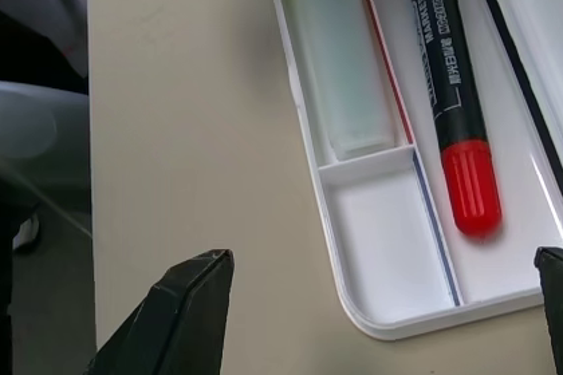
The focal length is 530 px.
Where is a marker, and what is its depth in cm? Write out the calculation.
Position in the image: (457, 117)
Edges: (429, 96), (475, 87)
Size in pixels = √((475 - 429)² + (96 - 87)²) = 47 px
Real size ≈ 1.7 cm
Depth = focal length × real size / size in pixels = 530 × 1.7 / 47 = 19.2 cm
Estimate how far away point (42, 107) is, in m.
0.390
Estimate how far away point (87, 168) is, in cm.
40.0
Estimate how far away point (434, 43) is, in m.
0.200
